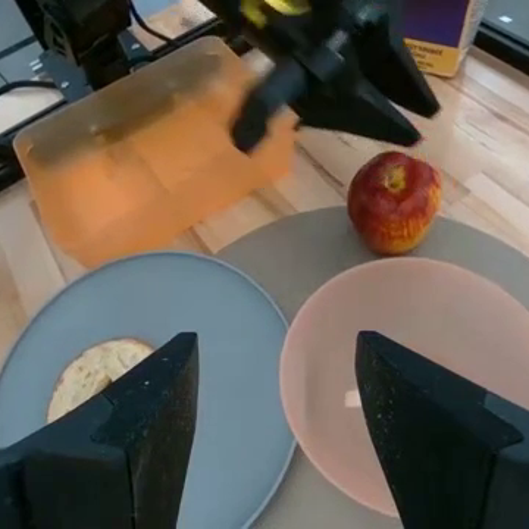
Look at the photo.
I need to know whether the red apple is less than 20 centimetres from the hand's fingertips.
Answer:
No.
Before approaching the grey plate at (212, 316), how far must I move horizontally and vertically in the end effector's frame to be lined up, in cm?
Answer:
3.4 centimetres to the left and 13.1 centimetres down.
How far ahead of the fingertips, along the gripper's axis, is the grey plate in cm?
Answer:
Roughly 27.9 centimetres.
